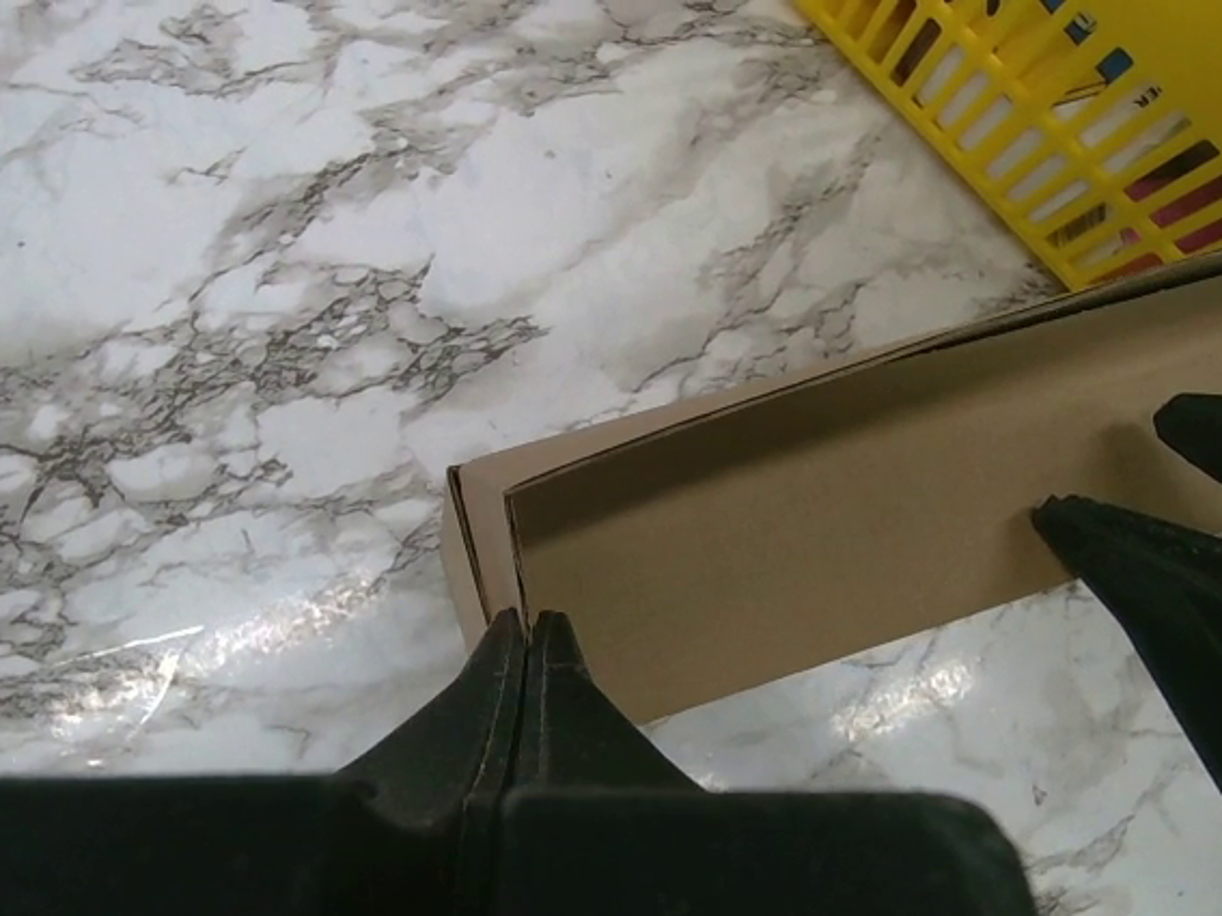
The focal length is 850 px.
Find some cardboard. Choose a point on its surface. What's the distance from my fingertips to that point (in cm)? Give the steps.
Where the fingertips would meet: at (534, 634), depth ≈ 14.9 cm
Cardboard: at (733, 539), depth ≈ 17.8 cm
Ahead = object depth − fingertip depth = 17.8 − 14.9 = 2.9 cm
Right of the fingertips ≈ 4.1 cm
Down from the fingertips ≈ -1.6 cm
Straight-line distance = √(ahead² + right² + down²) = √(2.9² + 4.1² + (-1.6)²) = 5.3 cm
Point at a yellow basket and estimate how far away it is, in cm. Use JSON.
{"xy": [1089, 117], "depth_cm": 32.2}
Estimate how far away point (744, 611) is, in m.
0.177
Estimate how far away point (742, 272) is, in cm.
38.2
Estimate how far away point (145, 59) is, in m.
0.351
